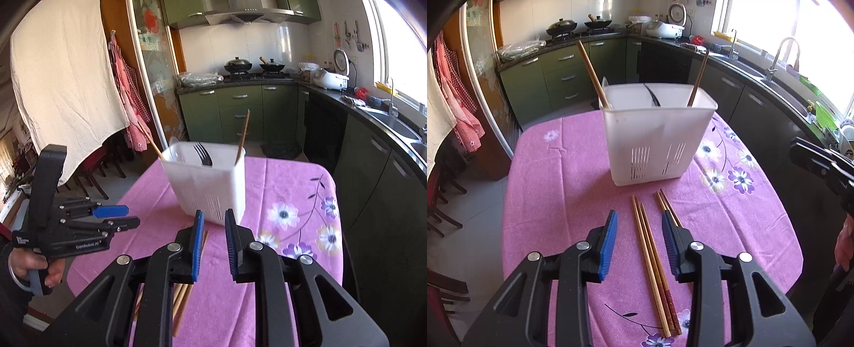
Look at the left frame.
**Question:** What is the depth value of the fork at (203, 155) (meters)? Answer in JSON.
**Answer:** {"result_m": 0.29}

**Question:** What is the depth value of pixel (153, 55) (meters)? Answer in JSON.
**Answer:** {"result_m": 1.08}

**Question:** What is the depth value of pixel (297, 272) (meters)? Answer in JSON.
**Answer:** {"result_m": 0.06}

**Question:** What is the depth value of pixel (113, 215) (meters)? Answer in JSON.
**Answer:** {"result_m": 0.21}

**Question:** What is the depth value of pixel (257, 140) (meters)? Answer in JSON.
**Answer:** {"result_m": 1.87}

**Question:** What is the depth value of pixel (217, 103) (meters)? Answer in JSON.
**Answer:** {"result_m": 1.63}

